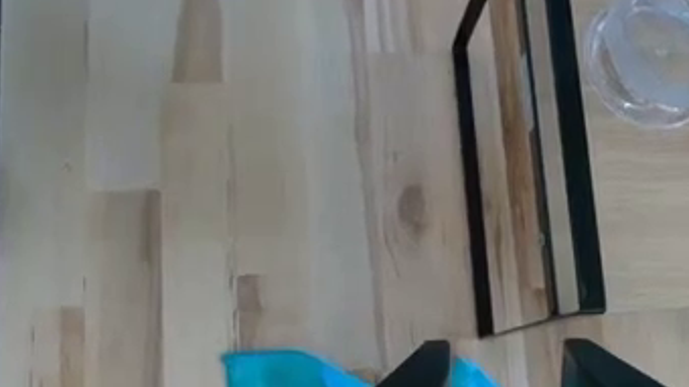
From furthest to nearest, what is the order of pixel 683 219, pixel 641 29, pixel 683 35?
1. pixel 683 219
2. pixel 641 29
3. pixel 683 35

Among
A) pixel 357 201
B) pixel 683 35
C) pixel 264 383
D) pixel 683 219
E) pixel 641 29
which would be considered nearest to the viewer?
pixel 683 35

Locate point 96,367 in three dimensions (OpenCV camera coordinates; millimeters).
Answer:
(-145, 104, 408)

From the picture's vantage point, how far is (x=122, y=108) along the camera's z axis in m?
0.45

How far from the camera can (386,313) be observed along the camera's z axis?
414 millimetres

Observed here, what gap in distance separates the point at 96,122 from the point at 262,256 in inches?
5.34

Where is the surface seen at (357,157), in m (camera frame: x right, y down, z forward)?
(0.010, -0.023, 0.443)

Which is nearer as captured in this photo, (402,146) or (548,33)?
(548,33)

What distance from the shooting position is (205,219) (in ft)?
1.42

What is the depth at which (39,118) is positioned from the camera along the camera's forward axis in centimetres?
45.2

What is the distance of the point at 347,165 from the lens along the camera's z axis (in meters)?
0.44

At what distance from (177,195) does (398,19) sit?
191mm

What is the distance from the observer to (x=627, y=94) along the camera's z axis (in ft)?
0.94

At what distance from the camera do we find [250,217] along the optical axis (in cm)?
43.2

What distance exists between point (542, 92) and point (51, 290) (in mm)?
313

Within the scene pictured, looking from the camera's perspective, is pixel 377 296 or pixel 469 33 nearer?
pixel 377 296

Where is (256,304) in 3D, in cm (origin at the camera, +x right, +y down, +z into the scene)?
(-5.3, 6.9, 41.6)

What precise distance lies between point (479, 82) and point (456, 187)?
7.9cm

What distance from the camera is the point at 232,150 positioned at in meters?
0.45

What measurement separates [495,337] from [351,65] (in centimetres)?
20.6

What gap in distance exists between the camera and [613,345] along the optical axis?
0.41 meters

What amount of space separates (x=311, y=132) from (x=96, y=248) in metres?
0.15

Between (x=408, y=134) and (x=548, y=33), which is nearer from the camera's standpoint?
(x=548, y=33)
